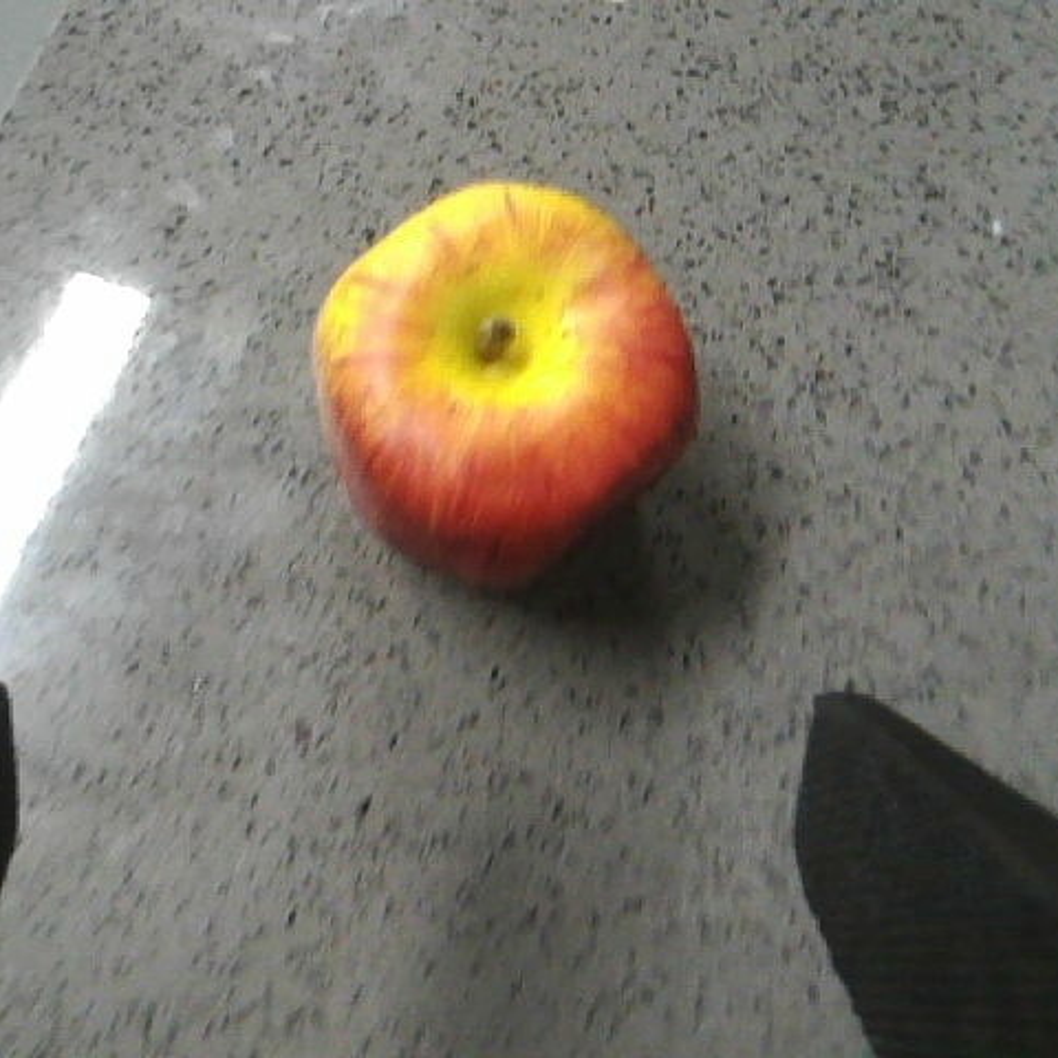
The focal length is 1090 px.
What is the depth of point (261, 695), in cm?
22.9
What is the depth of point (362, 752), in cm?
22.4
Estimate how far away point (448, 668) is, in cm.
22.7
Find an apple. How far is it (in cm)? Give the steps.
Position in the image: (505, 362)
Endpoints: (350, 495), (645, 257)
Apparent size = sqrt((645 - 350)^2 + (495 - 257)^2) = 379 px
Real size: about 6.4 cm
Depth = focal length * real size / apparent size = 1090 * 6.4 / 379 = 18.4 cm
